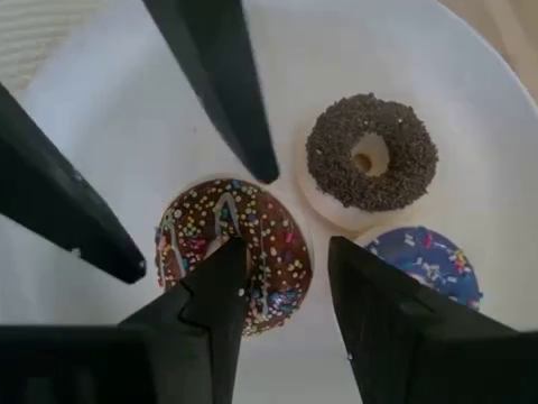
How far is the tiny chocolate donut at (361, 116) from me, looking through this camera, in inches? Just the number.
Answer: 4.9
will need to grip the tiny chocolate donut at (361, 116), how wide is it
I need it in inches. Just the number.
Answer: 1.7
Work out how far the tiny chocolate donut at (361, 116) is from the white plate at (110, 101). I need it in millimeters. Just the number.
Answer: 90
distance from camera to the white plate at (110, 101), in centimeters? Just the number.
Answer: 13.3
